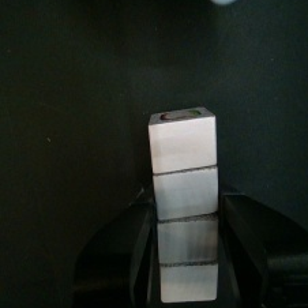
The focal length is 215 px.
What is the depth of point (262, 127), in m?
0.164
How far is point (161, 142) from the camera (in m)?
0.118
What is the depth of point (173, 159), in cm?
12.0
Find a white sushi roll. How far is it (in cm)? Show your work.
Pixel: (183, 164)
Opposite edges: (150, 144), (215, 135)
Span in the image = sqrt((215 - 150)^2 + (144 - 135)^2) = 66 px
True span: about 3.6 cm
Depth = focal length * true span / span in the image = 215 * 3.6 / 66 = 11.7 cm
